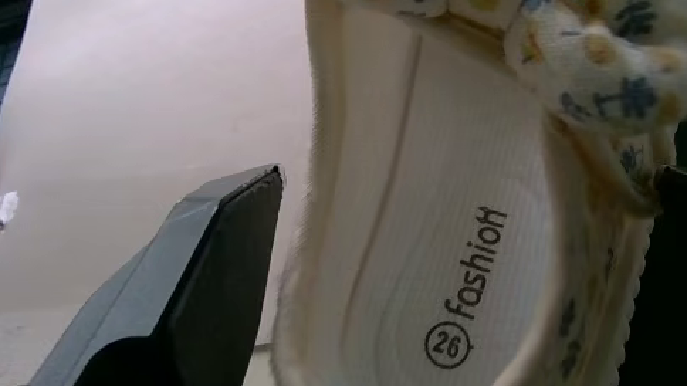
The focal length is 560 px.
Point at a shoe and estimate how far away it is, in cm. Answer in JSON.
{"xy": [513, 60], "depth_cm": 8.2}
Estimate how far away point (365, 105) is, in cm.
10.0
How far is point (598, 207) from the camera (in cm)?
9.0
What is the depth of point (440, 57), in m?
0.09
